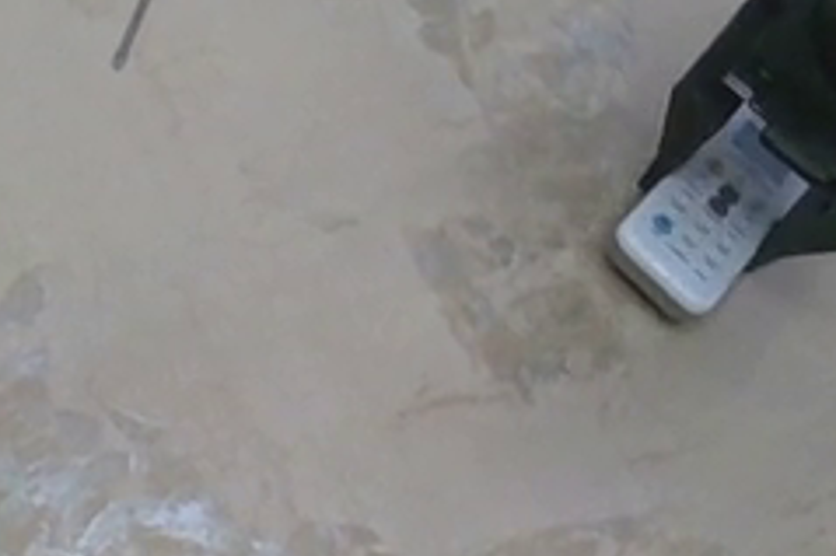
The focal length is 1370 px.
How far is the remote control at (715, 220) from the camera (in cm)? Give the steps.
Physical span ≈ 4.7 cm
Edge pixels: (671, 176), (753, 258)
Apparent span = sqrt((753 - 671)^2 + (258 - 176)^2) = 116 px
Depth = focal length * physical span / apparent span = 1370 * 4.7 / 116 = 55.5 cm
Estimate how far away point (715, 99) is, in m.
0.516
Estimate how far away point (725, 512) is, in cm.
52.3
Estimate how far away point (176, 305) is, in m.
0.465
